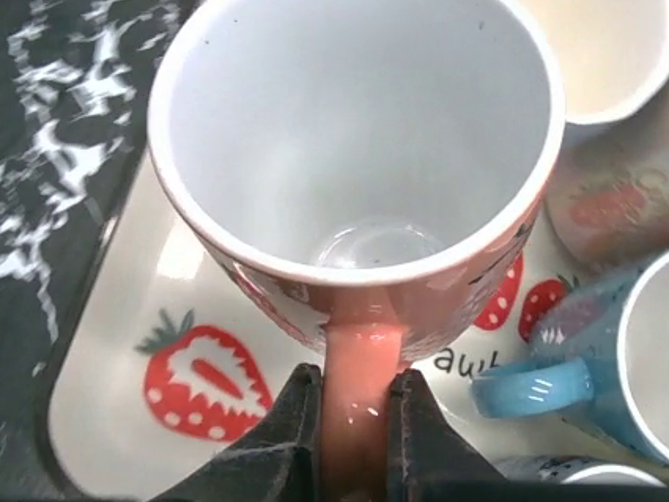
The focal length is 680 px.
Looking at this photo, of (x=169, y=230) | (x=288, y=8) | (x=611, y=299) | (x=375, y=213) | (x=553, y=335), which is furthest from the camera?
(x=169, y=230)

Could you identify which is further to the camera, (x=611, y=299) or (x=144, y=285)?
(x=144, y=285)

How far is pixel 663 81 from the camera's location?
21.9 centimetres

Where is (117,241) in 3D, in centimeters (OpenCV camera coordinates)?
(-8.7, -0.3, 28.6)

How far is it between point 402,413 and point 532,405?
0.131 meters

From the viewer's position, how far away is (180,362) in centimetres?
29.0

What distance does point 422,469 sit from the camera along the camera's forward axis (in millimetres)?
85

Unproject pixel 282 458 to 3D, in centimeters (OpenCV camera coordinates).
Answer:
(-0.7, 2.8, 9.1)

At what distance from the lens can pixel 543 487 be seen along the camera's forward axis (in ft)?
0.107

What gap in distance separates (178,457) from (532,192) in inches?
8.35

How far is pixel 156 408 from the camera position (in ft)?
0.935

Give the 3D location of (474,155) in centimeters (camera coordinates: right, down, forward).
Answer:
(3.5, -2.3, 16.8)

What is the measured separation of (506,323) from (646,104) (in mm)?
121

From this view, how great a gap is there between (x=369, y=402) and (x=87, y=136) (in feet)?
0.719

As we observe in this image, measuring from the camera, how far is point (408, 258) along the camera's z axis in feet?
0.616

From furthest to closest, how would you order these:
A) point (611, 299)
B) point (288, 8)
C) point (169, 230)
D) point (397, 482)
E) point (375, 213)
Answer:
point (169, 230) → point (611, 299) → point (375, 213) → point (288, 8) → point (397, 482)

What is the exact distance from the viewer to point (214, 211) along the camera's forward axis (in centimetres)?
14.8

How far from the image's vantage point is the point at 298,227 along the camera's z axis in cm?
18.6

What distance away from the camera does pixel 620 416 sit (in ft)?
0.722

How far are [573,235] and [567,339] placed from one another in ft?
0.241

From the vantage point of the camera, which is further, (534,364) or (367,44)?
(534,364)

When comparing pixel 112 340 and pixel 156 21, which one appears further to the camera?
pixel 156 21

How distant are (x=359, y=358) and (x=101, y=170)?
0.204m
